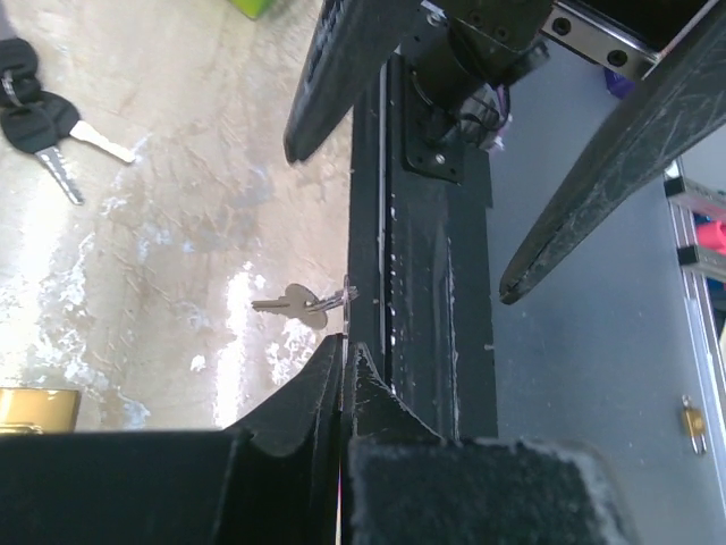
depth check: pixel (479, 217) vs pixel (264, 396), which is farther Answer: Ranking pixel (479, 217) and pixel (264, 396) by depth, the farther comes out as pixel (479, 217).
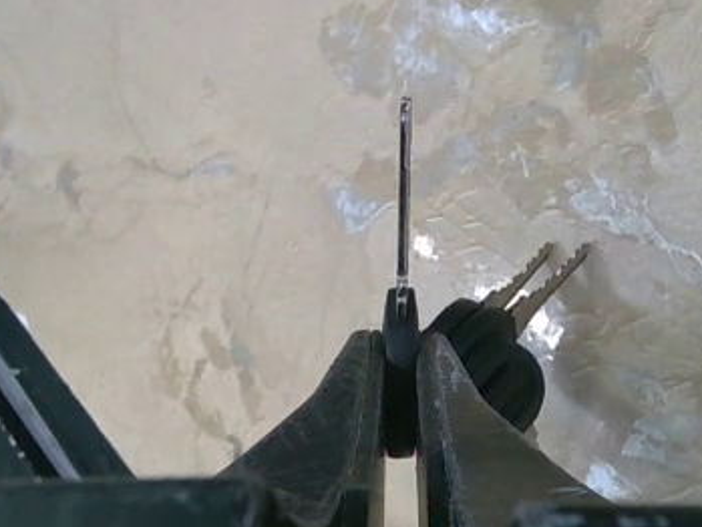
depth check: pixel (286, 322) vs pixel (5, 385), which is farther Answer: Ranking pixel (286, 322) and pixel (5, 385) by depth, the farther comes out as pixel (5, 385).
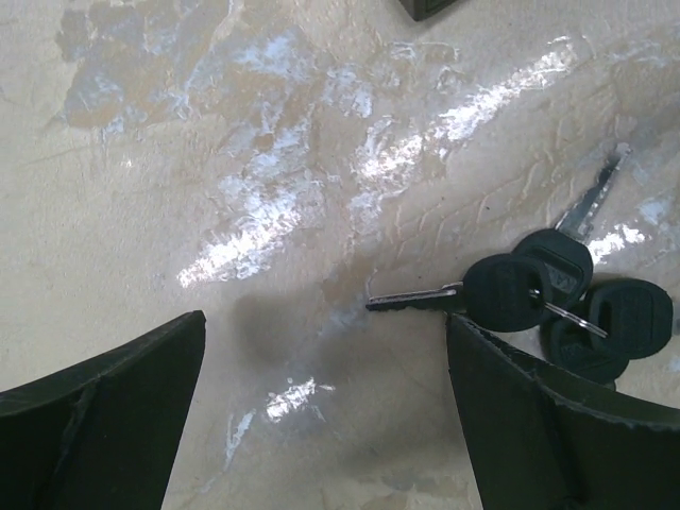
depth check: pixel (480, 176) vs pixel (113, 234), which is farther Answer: Ranking pixel (480, 176) and pixel (113, 234) by depth, the farther comes out as pixel (113, 234).
